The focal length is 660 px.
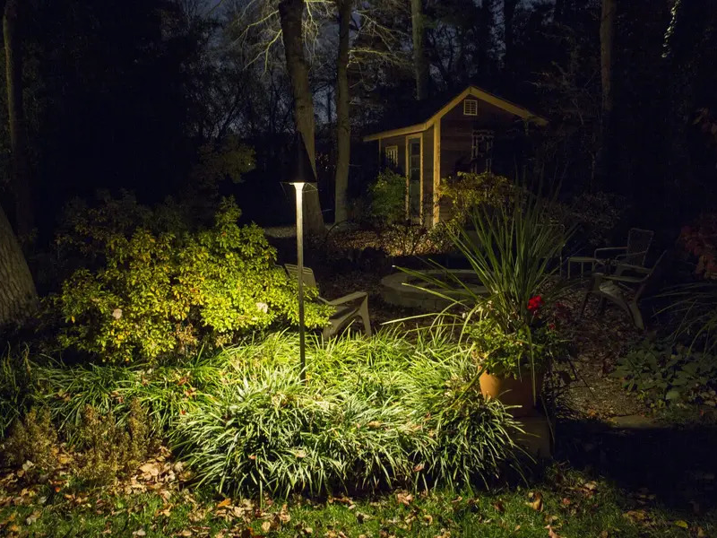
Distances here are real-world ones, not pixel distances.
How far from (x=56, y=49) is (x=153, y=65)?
1.69 metres

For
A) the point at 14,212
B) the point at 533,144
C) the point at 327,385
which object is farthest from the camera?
the point at 533,144

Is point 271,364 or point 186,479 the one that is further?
point 271,364

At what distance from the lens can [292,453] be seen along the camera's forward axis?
397cm

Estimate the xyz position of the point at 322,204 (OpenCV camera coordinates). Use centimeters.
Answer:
(-139, -246, 2518)

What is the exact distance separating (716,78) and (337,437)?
22.3 feet

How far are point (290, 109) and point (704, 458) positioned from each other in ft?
74.4

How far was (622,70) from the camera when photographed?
48.9 ft

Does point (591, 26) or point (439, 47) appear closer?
point (591, 26)

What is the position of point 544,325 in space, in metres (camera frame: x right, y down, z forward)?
(1.22, 0.37, 4.31)

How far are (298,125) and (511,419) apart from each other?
38.8ft

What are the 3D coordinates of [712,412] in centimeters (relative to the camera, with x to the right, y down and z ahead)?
(274, 111, 505)

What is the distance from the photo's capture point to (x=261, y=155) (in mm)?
23342

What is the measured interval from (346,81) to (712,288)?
1466 cm

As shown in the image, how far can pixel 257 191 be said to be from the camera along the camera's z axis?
23703 mm

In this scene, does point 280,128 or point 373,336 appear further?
point 280,128

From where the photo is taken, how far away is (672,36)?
28.6 ft

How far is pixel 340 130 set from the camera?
18.8 m

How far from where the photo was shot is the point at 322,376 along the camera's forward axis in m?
5.00

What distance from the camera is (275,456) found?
3985 millimetres

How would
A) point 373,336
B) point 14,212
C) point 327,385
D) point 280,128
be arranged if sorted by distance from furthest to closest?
point 280,128
point 14,212
point 373,336
point 327,385

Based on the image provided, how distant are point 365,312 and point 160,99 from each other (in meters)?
6.72

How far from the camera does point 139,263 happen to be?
17.3 ft
